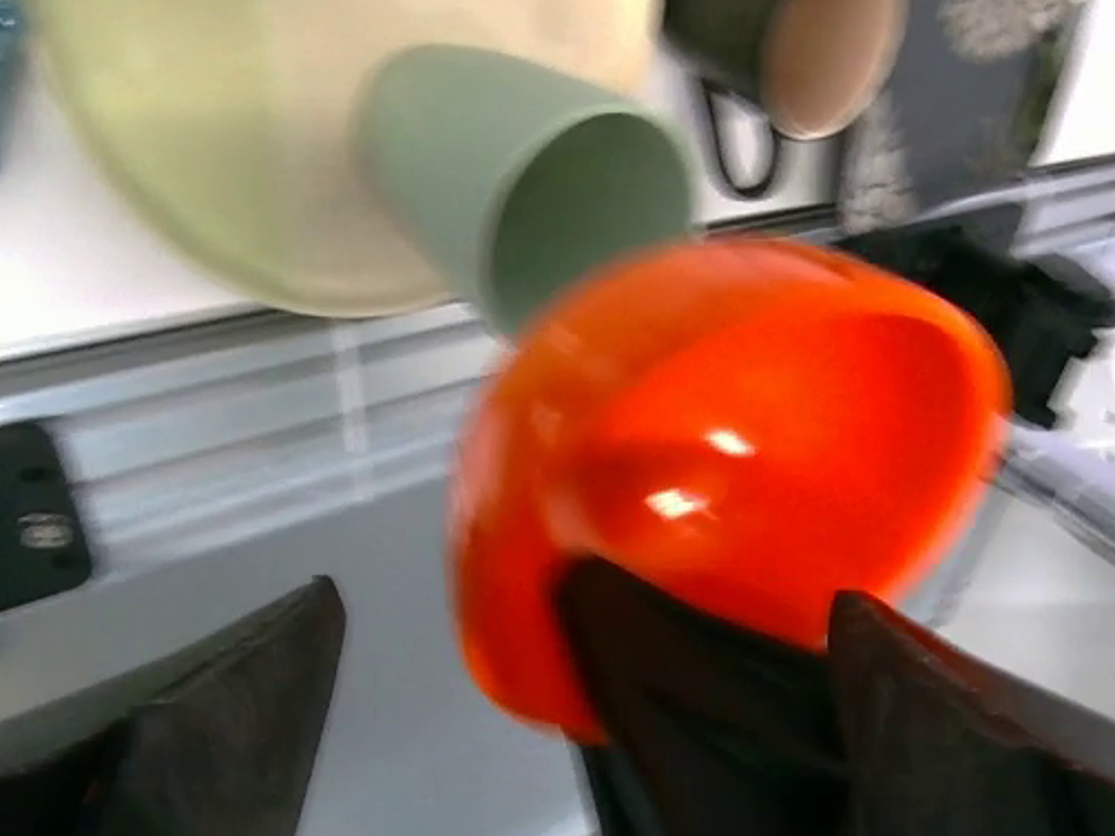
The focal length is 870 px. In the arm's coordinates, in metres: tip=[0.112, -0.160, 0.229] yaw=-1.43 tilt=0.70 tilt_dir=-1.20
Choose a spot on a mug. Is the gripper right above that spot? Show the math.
Mug: at (549, 206)
Where the gripper would land: (180, 200)
Error right in the picture ≈ 0.103 m
Error up in the picture ≈ -0.012 m
Picture right, in the arm's axes = (cos(yaw), sin(yaw)) = (cos(-1.43), sin(-1.43)) = (0.140, -0.990)
Picture up, in the arm's axes = (-sin(yaw), cos(yaw)) = (0.990, 0.140)
Move = error right × picture right + error up × picture up = 0.103 × (0.140, -0.990) + (-0.012) × (0.990, 0.140) = (0.003, -0.104) m
Goal = tip + move = (0.112, -0.160) + (0.003, -0.104) = (0.115, -0.264) m
Length of the move = √(0.003² + (-0.104)²) = 0.104 m
Lined up (within 0.02 m)? 0.104 ≥ 0.02, so no
